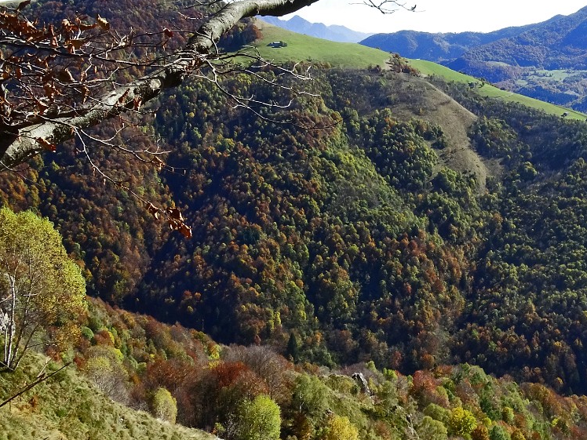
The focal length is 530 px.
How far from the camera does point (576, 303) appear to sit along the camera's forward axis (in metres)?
65.5

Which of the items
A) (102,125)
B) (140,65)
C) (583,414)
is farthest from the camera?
(583,414)

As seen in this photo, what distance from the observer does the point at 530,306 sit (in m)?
69.1

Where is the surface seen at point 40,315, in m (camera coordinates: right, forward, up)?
(-10.92, 26.21, -4.14)

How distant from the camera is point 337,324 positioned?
76100mm

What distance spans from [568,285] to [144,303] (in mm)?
58353

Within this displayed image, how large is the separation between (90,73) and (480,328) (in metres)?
77.0

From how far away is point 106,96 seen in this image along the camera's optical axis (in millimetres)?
2292

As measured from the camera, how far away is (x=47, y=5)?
83017 millimetres

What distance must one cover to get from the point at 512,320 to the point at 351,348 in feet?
72.8

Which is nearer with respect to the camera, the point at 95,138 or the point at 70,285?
the point at 95,138

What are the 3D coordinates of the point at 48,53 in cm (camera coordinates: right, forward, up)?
(-90, 216, 63)

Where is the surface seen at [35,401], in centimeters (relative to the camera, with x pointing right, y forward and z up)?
(-665, 1587, -477)

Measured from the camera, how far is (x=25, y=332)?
23.3 meters

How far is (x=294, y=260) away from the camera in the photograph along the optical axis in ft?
261

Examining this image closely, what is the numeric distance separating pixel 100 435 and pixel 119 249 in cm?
6620

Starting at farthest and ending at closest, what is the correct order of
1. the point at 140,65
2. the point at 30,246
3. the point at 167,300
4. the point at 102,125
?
the point at 167,300
the point at 30,246
the point at 102,125
the point at 140,65

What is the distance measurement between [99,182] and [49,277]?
55256mm

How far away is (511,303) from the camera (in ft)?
233

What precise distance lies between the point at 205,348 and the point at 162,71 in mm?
68119

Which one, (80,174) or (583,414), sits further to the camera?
(80,174)

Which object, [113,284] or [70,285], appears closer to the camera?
[70,285]

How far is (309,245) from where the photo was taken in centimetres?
8100
